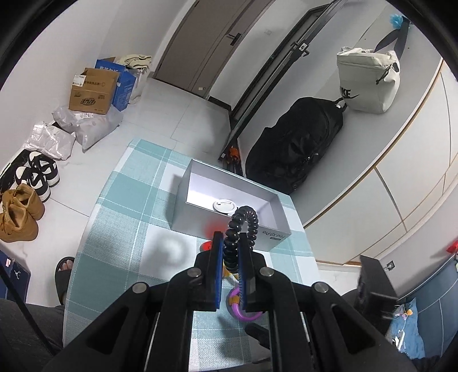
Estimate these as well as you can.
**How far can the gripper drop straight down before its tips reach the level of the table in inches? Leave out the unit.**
4.4

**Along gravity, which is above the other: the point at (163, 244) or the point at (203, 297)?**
point at (203, 297)

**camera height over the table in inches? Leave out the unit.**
8.2

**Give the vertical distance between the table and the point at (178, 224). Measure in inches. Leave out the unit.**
0.6

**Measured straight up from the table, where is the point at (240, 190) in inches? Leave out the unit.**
1.4

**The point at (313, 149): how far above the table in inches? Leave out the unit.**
5.7

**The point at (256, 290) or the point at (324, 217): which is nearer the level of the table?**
point at (324, 217)

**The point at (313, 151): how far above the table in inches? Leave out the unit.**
5.5

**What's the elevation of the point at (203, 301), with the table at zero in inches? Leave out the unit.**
5.4

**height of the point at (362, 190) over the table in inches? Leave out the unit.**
6.7

